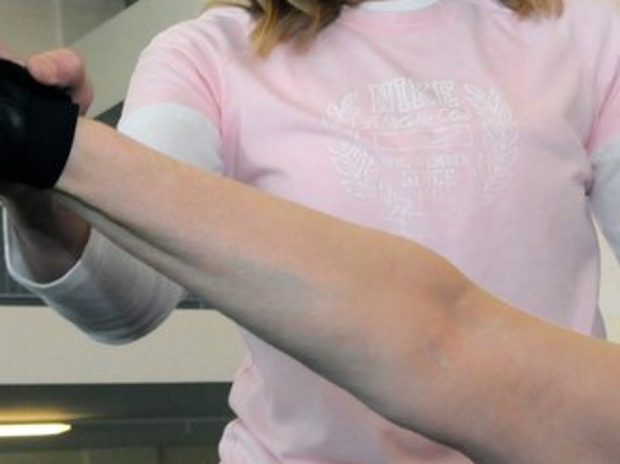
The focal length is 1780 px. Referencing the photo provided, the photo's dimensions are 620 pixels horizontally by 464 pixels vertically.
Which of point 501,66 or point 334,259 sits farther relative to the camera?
point 501,66

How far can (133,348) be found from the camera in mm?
12704

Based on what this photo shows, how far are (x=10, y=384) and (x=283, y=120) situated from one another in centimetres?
1087

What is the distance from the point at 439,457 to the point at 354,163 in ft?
0.84

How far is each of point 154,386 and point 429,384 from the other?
11.8 meters

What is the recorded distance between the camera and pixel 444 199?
1.50 m

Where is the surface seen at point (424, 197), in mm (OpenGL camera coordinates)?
(96, 29, -1499)

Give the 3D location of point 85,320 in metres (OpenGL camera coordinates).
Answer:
(-0.17, -0.07, -1.42)

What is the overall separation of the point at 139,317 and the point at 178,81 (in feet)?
0.70

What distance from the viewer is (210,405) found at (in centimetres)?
1436

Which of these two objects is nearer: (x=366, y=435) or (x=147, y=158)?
(x=147, y=158)

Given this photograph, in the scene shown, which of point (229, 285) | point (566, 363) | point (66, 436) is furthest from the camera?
point (66, 436)

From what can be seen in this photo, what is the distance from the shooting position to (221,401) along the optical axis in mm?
14194

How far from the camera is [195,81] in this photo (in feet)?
5.10

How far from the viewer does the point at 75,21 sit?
17080 millimetres

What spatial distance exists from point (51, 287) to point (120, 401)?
1228 cm

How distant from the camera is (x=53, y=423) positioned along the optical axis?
14527 mm

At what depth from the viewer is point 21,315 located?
12239 millimetres

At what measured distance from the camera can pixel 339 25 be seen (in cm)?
164

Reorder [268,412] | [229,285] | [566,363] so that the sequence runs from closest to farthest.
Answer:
[229,285] → [566,363] → [268,412]

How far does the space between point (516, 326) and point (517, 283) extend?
0.94 feet

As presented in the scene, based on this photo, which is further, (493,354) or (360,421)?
(360,421)

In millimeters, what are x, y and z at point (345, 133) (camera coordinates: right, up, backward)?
(30, 84, -1528)
